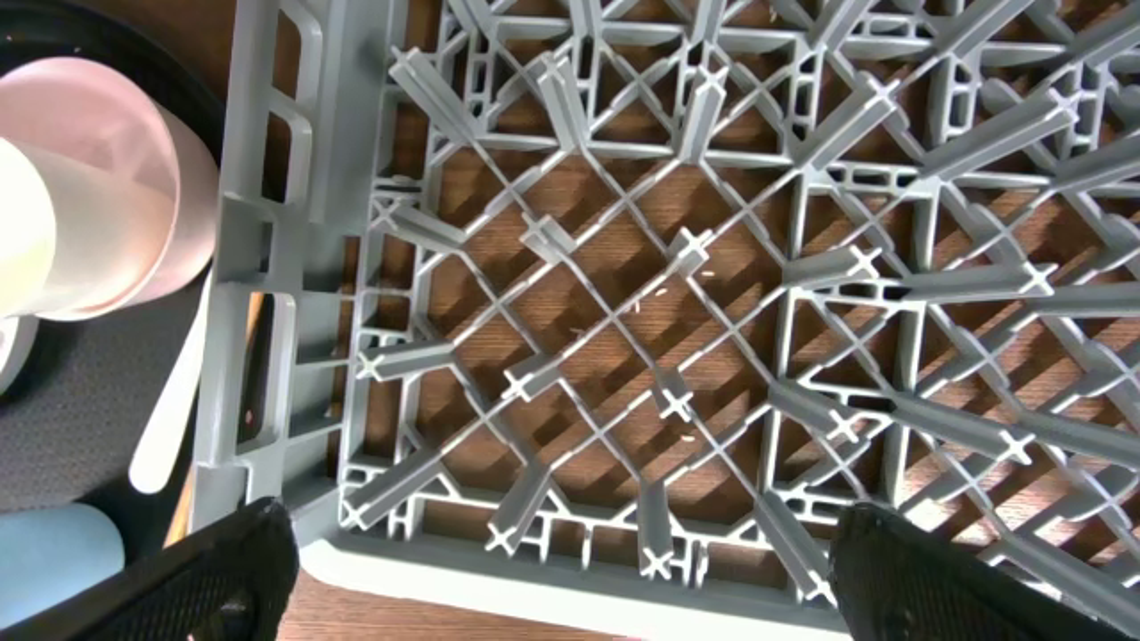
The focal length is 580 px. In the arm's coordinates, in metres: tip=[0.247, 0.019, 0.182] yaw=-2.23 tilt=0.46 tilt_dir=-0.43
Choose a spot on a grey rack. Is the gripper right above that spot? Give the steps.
Grey rack: at (588, 357)
Going straight down, the gripper lands at: (610, 397)
Offset right in the picture ≈ -0.011 m
Offset up in the picture ≈ 0.019 m
Picture right, in the arm's axes = (cos(yaw), sin(yaw)) = (cos(-2.23), sin(-2.23)) = (-0.612, -0.790)
Picture up, in the arm's axes = (-sin(yaw), cos(yaw)) = (0.790, -0.612)
Move = offset right * picture right + offset up * picture up = -0.011 * (-0.612, -0.790) + 0.019 * (0.790, -0.612) = (0.022, -0.003) m
New position = tip + move = (0.247, 0.019) + (0.022, -0.003) = (0.269, 0.016) m
Distance to move = sqrt(0.022^2 + (-0.003)^2) = 0.022 m
Lined up (within 0.02 m)? 0.022 >= 0.02, so no
